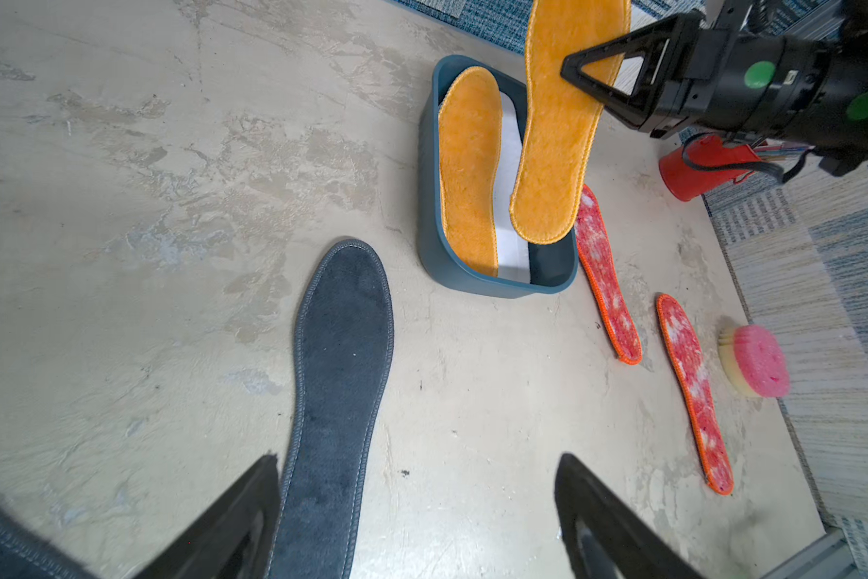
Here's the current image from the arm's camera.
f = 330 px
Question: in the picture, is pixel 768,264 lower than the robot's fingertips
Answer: no

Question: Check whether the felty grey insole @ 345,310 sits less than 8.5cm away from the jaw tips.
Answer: no

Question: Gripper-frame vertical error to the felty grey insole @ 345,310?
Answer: 5.8cm down

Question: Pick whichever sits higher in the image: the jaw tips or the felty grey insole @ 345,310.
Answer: the felty grey insole @ 345,310

